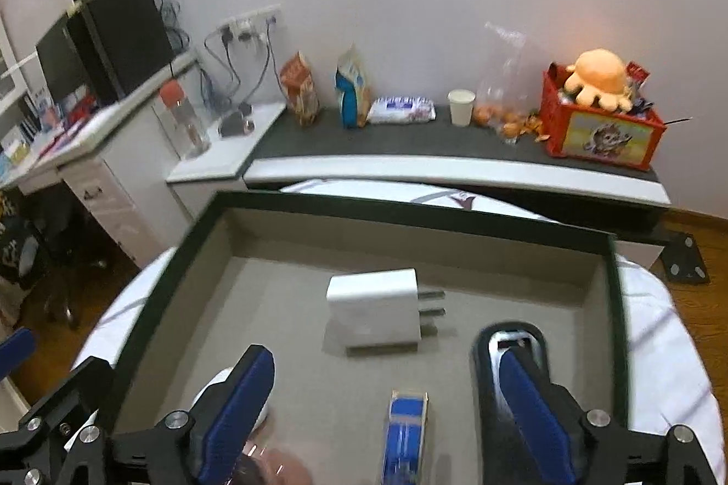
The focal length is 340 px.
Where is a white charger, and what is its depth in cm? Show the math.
Location: (375, 310)
Edge pixels: (382, 271), (390, 344)
Apparent size = √((390 - 382)² + (344 - 271)²) = 73 px
Actual size ≈ 4.5 cm
Distance from the camera = focal length × actual size / apparent size = 340 × 4.5 / 73 = 21.0 cm
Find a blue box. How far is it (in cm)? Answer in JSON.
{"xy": [402, 463], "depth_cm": 14.9}
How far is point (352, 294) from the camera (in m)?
0.192
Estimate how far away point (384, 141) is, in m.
0.877
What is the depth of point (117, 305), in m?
0.256
